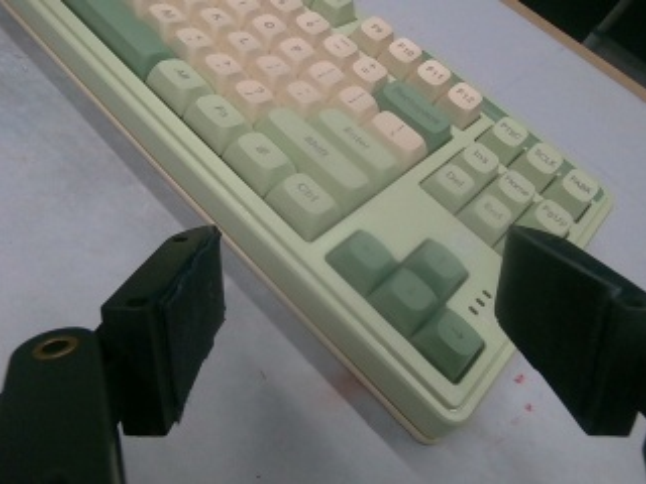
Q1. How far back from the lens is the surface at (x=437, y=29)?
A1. 32.9 centimeters or so.

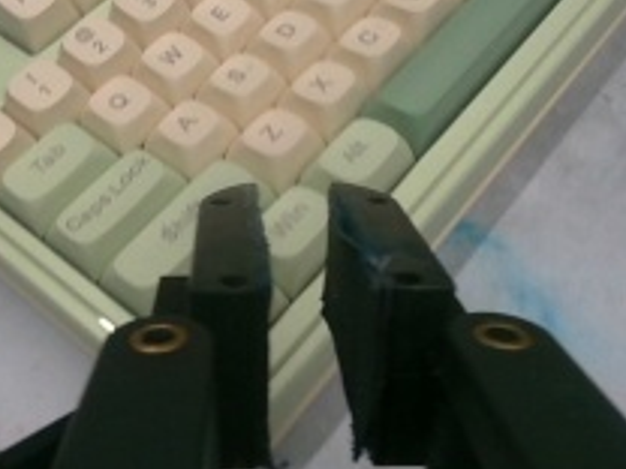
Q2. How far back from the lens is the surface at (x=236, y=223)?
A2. 10.0 centimeters or so.

